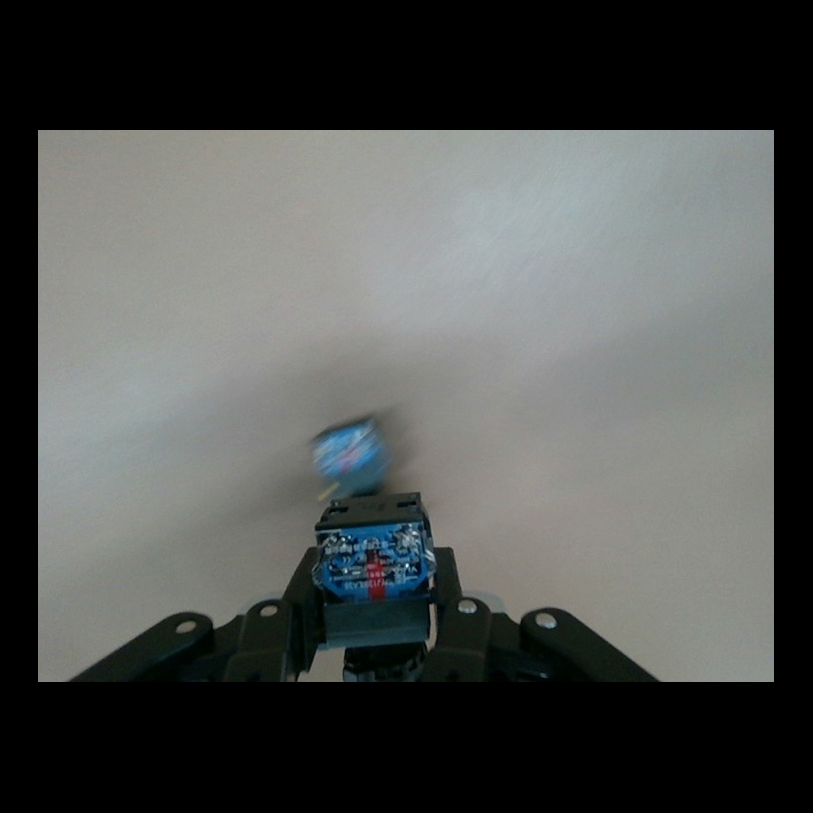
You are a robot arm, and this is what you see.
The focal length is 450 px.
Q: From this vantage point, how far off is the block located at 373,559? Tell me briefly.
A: About 0.133 m.
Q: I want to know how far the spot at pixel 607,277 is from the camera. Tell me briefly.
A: Approximately 0.275 m.
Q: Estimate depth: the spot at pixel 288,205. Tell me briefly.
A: Around 0.271 m.
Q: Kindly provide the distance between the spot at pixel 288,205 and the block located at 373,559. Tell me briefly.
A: 0.227 m
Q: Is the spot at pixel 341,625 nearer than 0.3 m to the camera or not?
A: Yep
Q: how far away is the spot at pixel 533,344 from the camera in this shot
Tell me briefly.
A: I'd estimate 0.285 m.
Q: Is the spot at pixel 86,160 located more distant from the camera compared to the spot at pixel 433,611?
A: Yep
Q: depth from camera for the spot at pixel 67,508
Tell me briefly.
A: 0.321 m or so.
